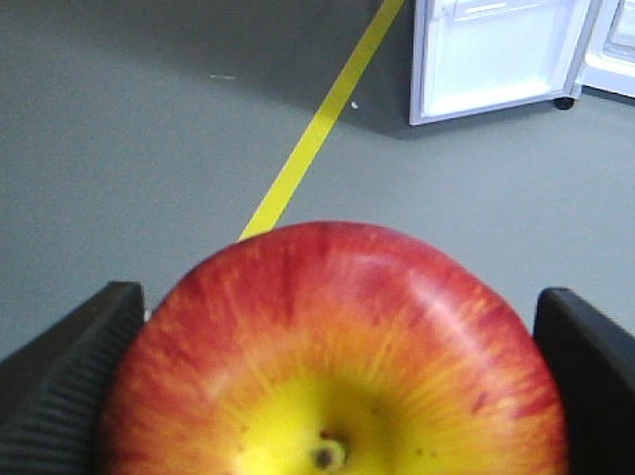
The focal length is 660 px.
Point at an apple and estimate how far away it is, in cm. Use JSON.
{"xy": [328, 366], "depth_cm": 9.4}
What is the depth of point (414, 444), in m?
0.091
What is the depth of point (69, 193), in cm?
150.6
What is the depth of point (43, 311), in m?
1.331
